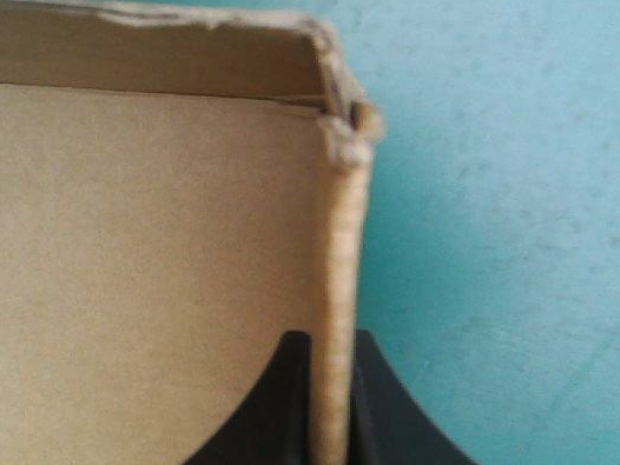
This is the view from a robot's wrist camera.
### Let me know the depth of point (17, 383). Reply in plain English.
The z-distance from the camera to point (17, 383) is 0.188 m.

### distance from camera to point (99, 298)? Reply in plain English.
The distance from the camera to point (99, 298) is 0.181 m.

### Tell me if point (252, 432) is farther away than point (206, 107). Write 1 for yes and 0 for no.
0

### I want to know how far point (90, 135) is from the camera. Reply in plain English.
Point (90, 135) appears at a camera distance of 0.169 m.

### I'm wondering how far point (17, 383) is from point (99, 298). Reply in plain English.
The Euclidean distance from point (99, 298) to point (17, 383) measures 0.040 m.

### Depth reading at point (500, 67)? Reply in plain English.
The camera sees point (500, 67) at a depth of 0.168 m.

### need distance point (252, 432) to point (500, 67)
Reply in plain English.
A straight line from point (252, 432) to point (500, 67) would be 0.131 m long.

